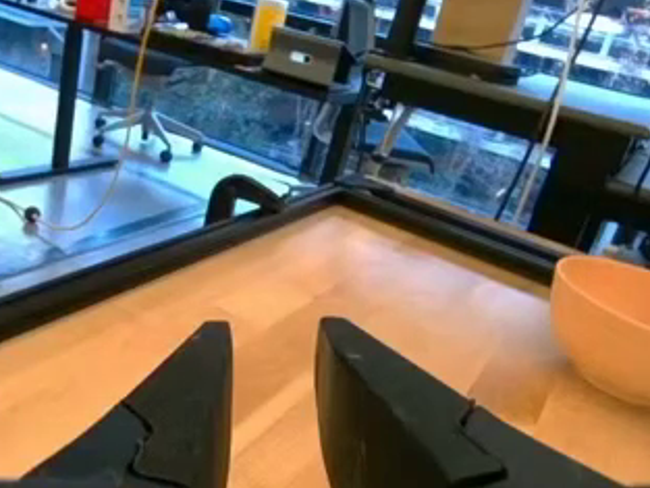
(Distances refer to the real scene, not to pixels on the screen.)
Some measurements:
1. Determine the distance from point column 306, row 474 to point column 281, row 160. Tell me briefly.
Estimated: 354.5 cm.
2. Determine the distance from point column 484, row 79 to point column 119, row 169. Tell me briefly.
Estimated: 265.3 cm.
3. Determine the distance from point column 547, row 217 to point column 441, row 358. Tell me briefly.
Estimated: 67.8 cm.
